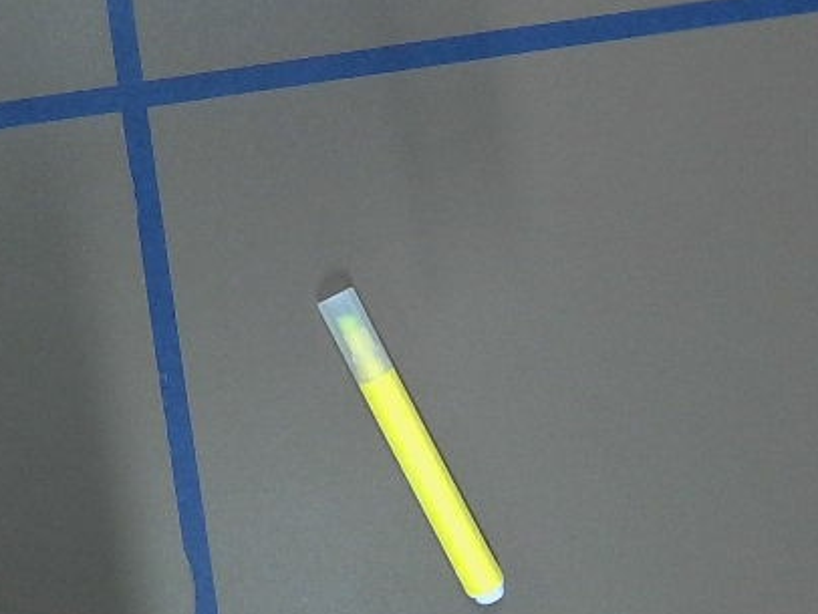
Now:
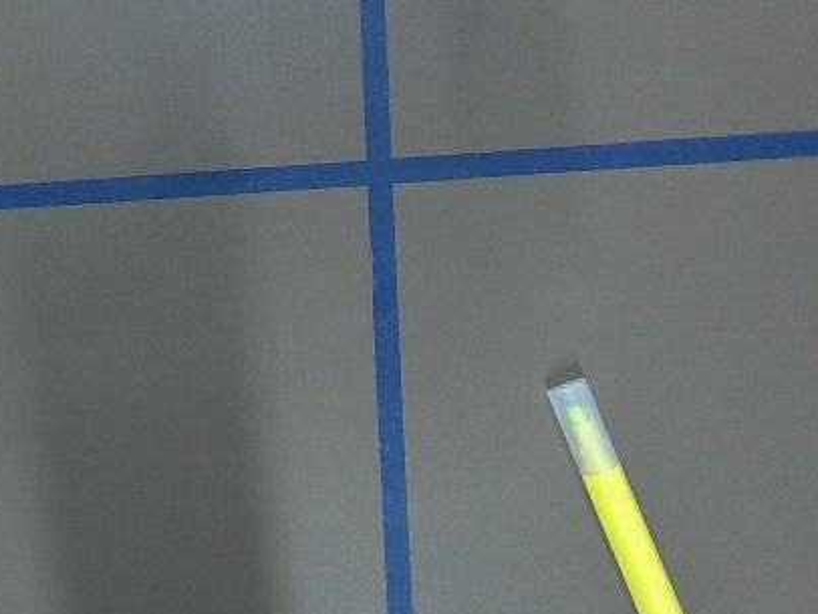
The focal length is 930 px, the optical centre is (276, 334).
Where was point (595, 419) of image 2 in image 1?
[365, 327]
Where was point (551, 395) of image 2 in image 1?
[321, 307]
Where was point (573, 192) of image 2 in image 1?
[326, 102]
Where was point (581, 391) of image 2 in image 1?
[350, 301]
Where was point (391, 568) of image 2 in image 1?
[182, 496]
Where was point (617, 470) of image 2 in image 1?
[391, 374]
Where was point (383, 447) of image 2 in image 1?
[163, 376]
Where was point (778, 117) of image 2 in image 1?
[517, 13]
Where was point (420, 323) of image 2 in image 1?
[187, 246]
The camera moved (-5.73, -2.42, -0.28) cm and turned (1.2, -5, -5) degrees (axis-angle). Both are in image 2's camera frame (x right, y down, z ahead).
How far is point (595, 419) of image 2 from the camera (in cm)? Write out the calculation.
Match in image 1: (365, 327)
Lens distortion: small
With the camera's turn undone = (365, 327) rotated by (-1.2, 5, 5) degrees = (447, 358)
Shift in x = 447 - 595 = -148 px
Pixels from centre = 447 - 276 = 171 px
Depth = (focal length * move right - pixels from centre * move ahead) / shift = (930 * (-5.73) - 171 * (-0.28)) / (-148) = (-5328.9 - (-47.88)) / (-148) = -5281.02 / (-148) = 35.7 cm
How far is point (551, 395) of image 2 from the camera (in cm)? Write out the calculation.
Match in image 1: (321, 307)
Lens distortion: small
With the camera's turn undone = (321, 307) rotated by (-1.2, 5, 5) degrees = (404, 334)
Shift in x = 404 - 551 = -147 px
Pixels from centre = 404 - 276 = 128 px
Depth = (focal length * move right - pixels from centre * move ahead) / shift = (930 * (-5.73) - 128 * (-0.28)) / (-147) = (-5328.9 - (-35.84)) / (-147) = -5293.06 / (-147) = 36.0 cm
